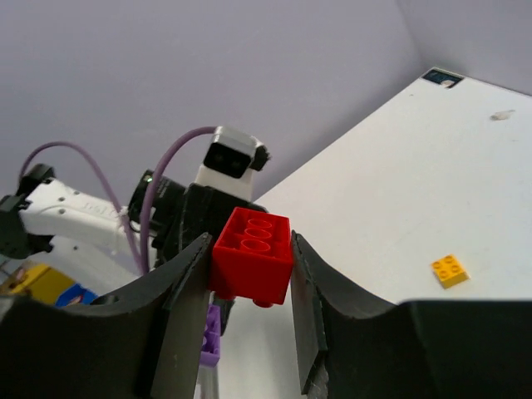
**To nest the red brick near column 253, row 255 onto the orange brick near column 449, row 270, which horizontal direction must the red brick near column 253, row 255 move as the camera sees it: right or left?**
right

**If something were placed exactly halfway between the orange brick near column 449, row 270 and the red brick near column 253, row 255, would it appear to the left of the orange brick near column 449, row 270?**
yes

